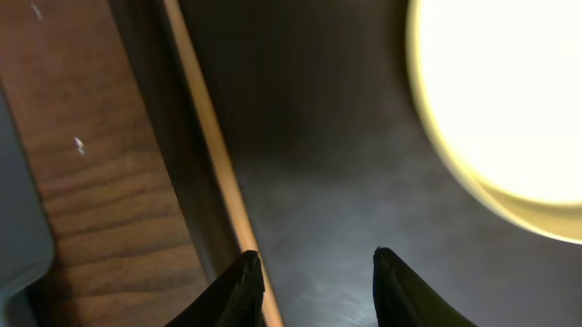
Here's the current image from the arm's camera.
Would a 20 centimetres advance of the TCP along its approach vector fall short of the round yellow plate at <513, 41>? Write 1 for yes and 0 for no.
0

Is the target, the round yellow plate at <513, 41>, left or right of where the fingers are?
right

